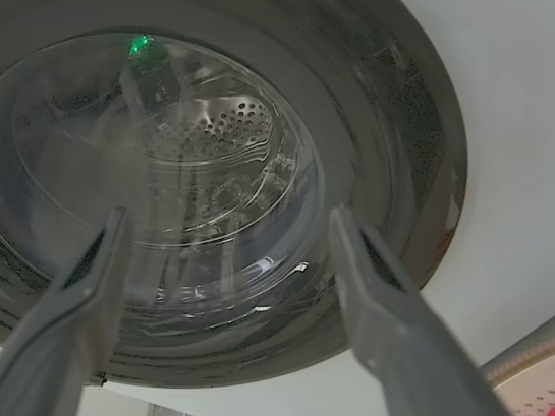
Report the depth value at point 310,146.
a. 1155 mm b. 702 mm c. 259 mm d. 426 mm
d

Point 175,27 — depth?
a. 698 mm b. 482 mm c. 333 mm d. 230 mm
c

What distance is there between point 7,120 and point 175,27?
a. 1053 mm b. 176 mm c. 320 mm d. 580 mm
b

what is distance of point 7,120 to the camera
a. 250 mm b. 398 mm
b

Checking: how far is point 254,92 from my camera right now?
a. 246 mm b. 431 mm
b

